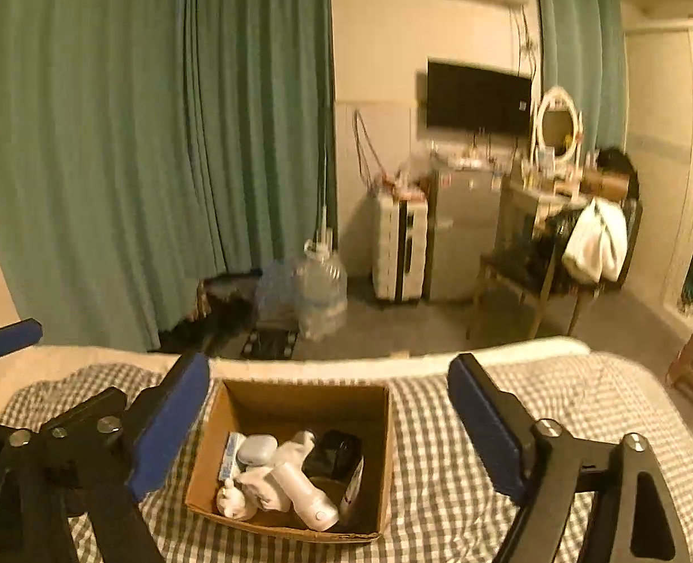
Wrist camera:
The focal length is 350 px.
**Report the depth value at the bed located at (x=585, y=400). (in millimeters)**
508

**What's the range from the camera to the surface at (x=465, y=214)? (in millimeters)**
1841

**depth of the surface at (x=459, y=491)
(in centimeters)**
38.5

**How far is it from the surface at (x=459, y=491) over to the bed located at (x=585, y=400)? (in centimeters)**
32.4

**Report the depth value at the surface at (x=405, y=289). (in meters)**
2.004

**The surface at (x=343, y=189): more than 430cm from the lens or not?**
no

